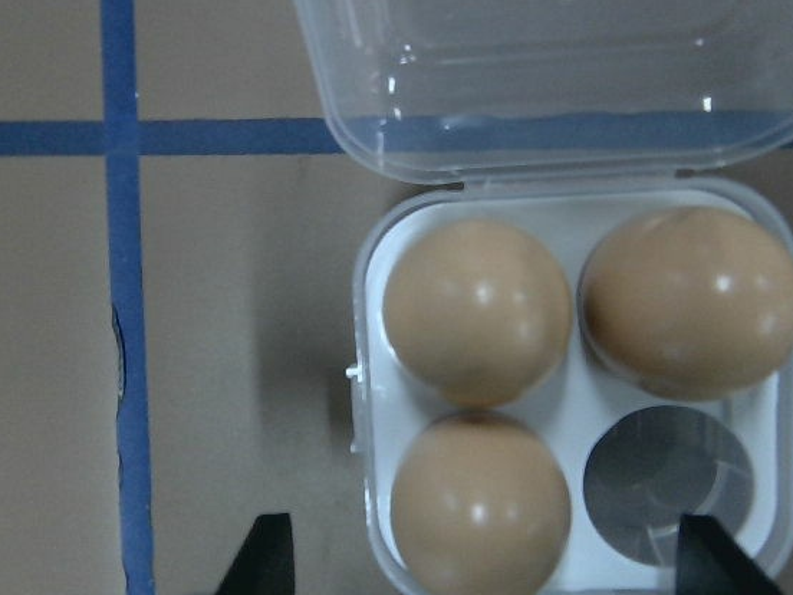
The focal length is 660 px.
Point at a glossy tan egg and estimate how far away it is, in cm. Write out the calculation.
Pixel: (477, 298)
Edges: (413, 244), (545, 376)
Size in the image = √((545 - 413)² + (376 - 244)²) = 187 px
Real size ≈ 3.9 cm
Depth = focal length · real size / size in the image = 660 · 3.9 / 187 = 13.8 cm
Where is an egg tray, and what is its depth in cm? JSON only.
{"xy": [576, 406], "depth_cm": 16.4}
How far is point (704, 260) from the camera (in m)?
0.129
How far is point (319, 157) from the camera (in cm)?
18.7
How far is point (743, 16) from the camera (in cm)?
17.6
